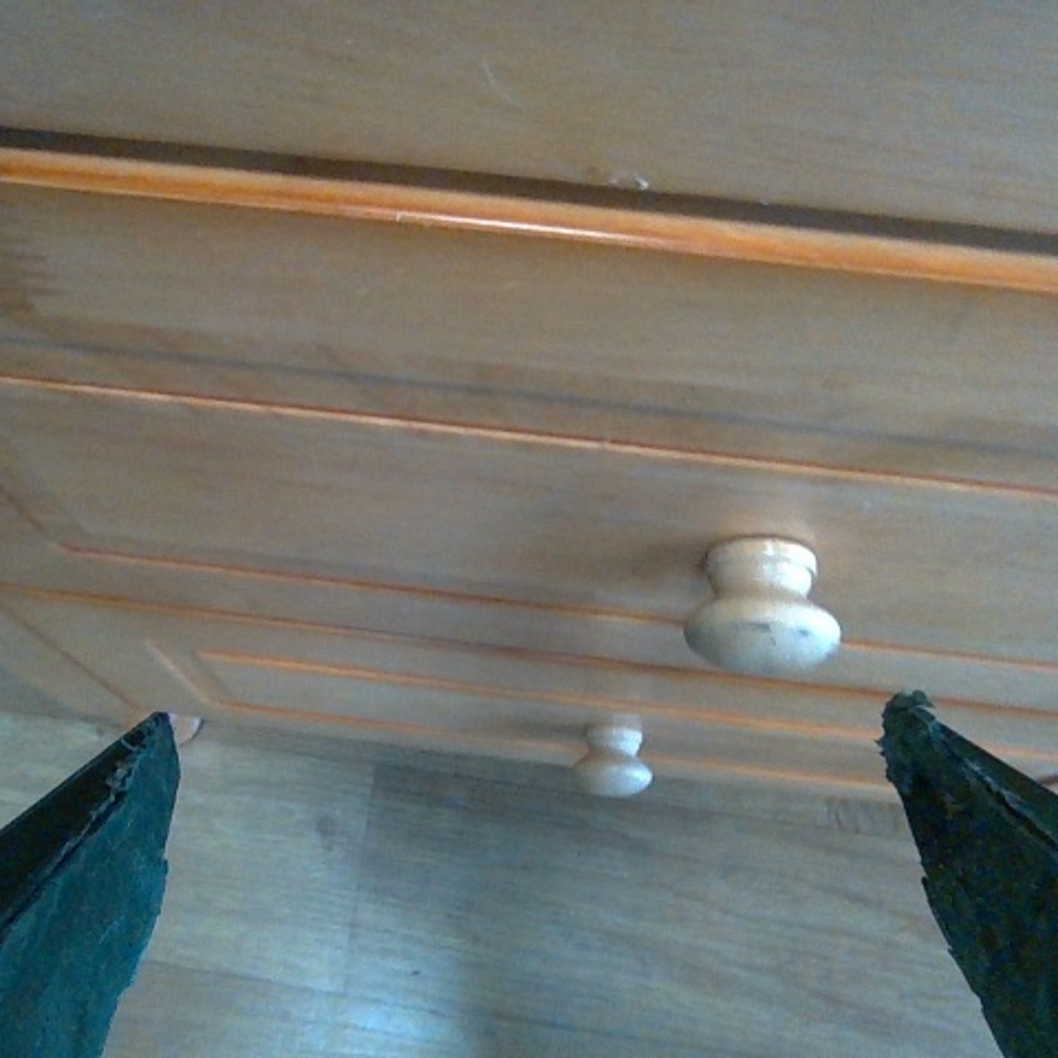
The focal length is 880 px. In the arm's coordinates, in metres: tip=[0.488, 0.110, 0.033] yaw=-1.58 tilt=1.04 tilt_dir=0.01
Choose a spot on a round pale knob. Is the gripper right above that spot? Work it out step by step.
Round pale knob: at (761, 627)
Spot straight below the gripper: (469, 963)
Error right in the picture ~ 0.040 m
Error up in the picture ~ 0.025 m
Picture right, in the arm's axes = (cos(yaw), sin(yaw)) = (cos(-1.58), sin(-1.58)) = (-0.009, -1.000)
Picture up, in the arm's axes = (-sin(yaw), cos(yaw)) = (1.000, -0.009)
Move = error right * picture right + error up * picture up = 0.040 * (-0.009, -1.000) + 0.025 * (1.000, -0.009) = (0.025, -0.040) m
New position = tip + move = (0.488, 0.110) + (0.025, -0.040) = (0.513, 0.070) m
Distance to move = sqrt(0.025**2 + (-0.040)**2) = 0.047 m
Lined up (within 0.02 m)? 0.047 >= 0.02, so no
